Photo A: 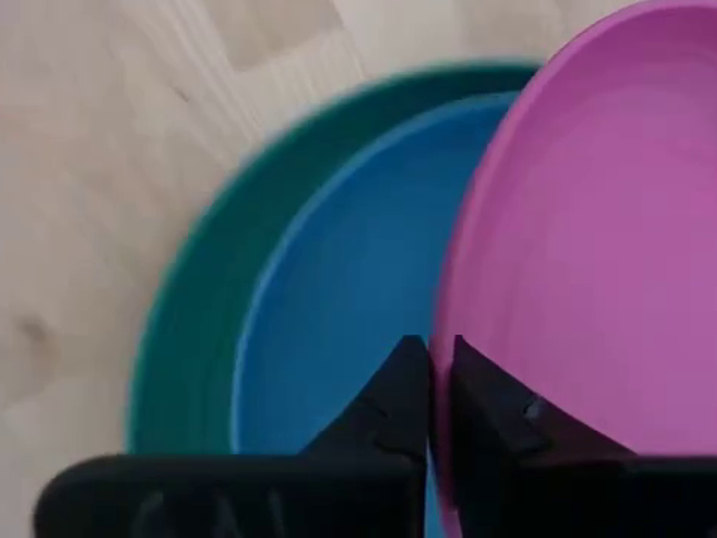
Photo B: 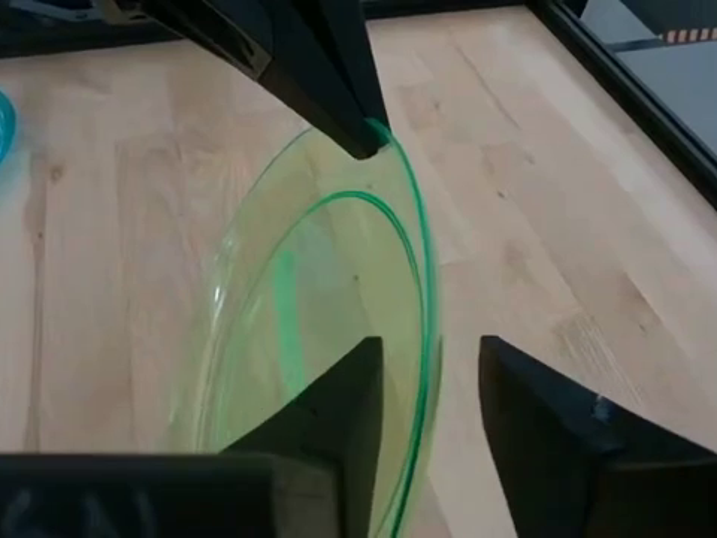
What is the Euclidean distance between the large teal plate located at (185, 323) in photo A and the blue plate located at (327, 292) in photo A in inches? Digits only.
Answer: 2.2
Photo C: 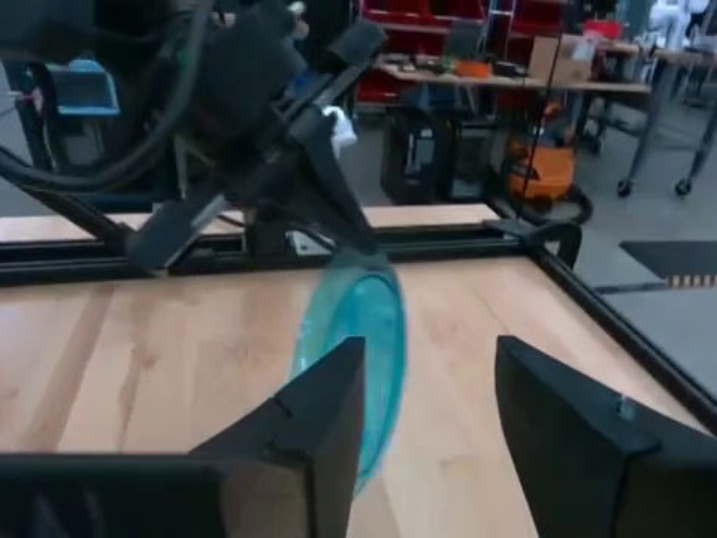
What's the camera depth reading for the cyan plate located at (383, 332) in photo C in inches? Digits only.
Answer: 10.8
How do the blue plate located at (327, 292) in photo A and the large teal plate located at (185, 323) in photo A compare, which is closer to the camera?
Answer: large teal plate
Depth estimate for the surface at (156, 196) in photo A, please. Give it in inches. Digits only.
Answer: 7.8
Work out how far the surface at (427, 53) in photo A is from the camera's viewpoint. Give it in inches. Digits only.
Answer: 8.2
